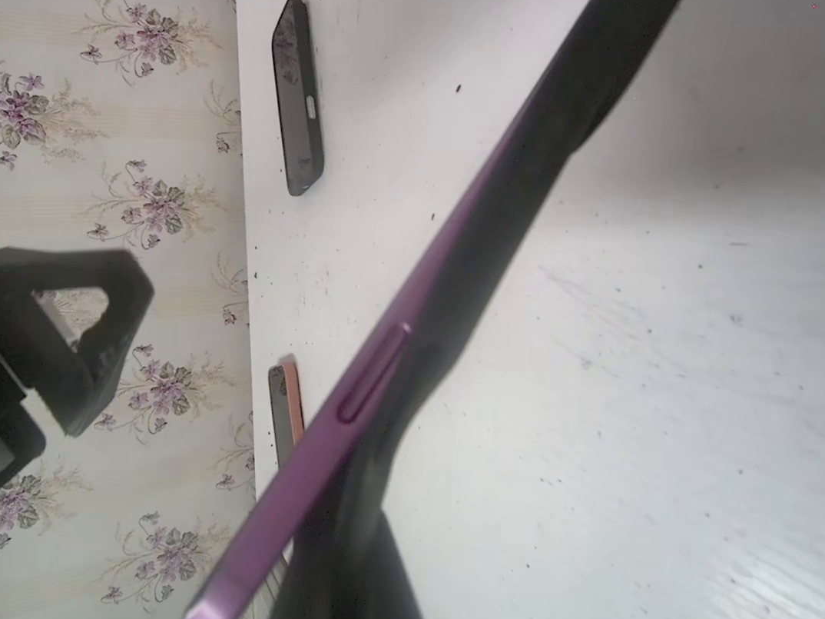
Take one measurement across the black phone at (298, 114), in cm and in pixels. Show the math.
True size ≈ 15.7 cm
Edge pixels: (286, 0), (307, 188)
Apparent size = √((307 − 286)² + (188 − 0)²) = 189 px
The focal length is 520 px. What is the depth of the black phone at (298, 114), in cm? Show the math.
Distance = focal length × true size ÷ apparent size = 520 × 15.7 ÷ 189 = 43.2 cm
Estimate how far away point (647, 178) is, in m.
0.161
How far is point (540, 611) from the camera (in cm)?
21.1
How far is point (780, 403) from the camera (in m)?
0.130
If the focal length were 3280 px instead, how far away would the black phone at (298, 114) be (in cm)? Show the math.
Distance = focal length × true size ÷ apparent size = 3280 × 15.7 ÷ 189 = 272.5 cm
